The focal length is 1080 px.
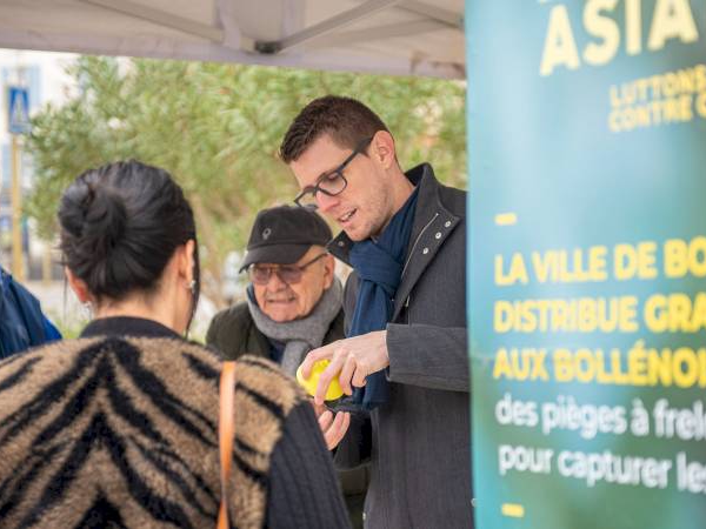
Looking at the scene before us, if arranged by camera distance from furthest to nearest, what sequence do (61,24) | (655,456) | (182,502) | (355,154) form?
(61,24), (355,154), (182,502), (655,456)

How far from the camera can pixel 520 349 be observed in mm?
1621

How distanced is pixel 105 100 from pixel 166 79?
64cm

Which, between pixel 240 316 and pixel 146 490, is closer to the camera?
pixel 146 490

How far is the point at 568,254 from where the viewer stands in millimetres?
1555

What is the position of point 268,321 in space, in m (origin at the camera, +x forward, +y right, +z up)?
(4.40, -0.34, -0.23)

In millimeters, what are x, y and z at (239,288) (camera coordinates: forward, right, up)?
(13138, -1374, -292)

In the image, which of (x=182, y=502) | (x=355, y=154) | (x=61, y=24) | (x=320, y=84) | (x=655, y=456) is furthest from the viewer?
(x=320, y=84)

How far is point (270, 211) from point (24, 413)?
8.91 feet

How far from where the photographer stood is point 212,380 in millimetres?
1815

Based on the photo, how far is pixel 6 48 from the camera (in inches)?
161

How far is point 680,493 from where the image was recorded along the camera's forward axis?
4.64 feet

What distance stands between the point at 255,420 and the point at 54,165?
8.86 meters

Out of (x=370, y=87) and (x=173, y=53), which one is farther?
(x=370, y=87)

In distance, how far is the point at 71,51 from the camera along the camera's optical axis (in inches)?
166

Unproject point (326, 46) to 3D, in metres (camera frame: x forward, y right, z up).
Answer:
(4.44, -0.11, 0.89)

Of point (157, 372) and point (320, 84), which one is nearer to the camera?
point (157, 372)

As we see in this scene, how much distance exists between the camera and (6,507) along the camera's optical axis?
1.80 m

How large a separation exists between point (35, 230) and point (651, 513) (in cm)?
995

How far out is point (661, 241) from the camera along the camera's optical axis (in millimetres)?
1436

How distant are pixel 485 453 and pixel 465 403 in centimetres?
113

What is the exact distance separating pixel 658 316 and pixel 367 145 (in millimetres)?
1758

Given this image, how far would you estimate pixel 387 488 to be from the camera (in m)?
2.92
